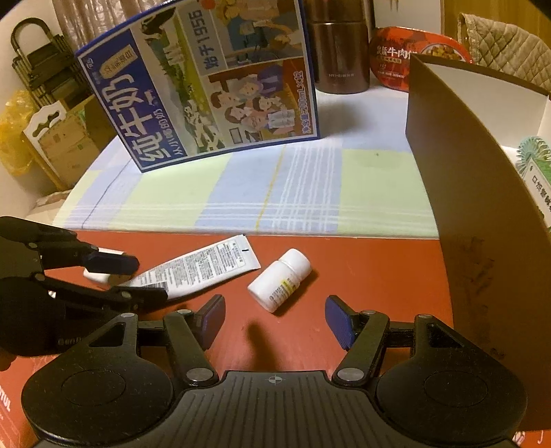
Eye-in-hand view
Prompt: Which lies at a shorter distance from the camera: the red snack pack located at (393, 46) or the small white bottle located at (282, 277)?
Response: small white bottle

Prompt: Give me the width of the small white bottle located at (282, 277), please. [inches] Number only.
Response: 1.0

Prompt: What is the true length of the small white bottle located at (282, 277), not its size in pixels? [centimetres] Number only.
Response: 4.9

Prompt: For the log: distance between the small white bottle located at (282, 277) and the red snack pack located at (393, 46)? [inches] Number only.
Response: 17.8

